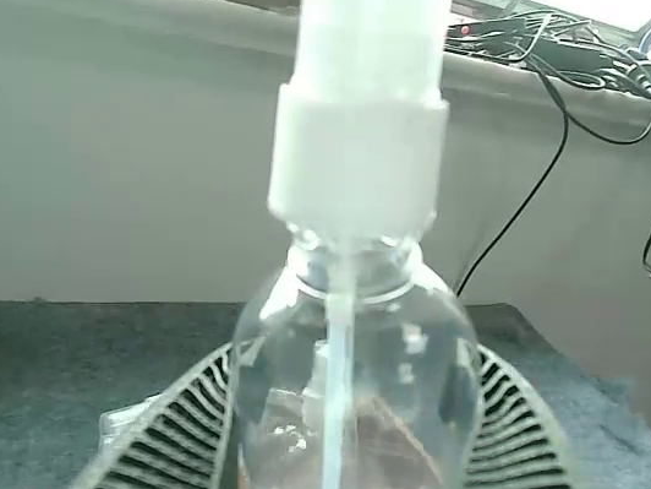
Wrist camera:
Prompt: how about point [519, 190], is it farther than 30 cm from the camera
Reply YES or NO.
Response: YES

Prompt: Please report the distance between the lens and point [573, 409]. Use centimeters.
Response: 48.3 cm

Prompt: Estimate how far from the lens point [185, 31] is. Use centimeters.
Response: 41.8 cm

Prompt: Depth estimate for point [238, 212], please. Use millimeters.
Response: 510 mm

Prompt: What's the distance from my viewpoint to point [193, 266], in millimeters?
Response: 518 mm

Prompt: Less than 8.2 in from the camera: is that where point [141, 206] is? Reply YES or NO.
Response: NO

